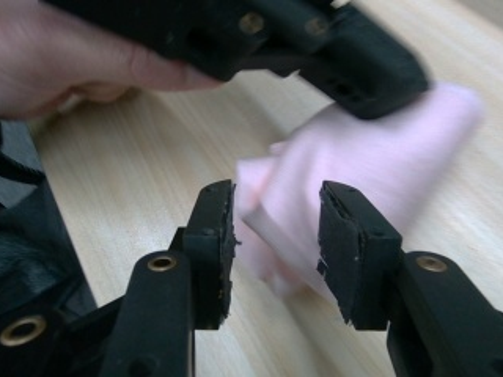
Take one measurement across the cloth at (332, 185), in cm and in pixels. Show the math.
True span ~ 9.3 cm
Opposite edges: (248, 268), (438, 82)
Span in the image = sqrt((438 - 248)**2 + (268 - 82)**2) = 266 px
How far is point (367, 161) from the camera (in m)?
0.095
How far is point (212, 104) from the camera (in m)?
0.170
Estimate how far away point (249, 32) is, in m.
0.083
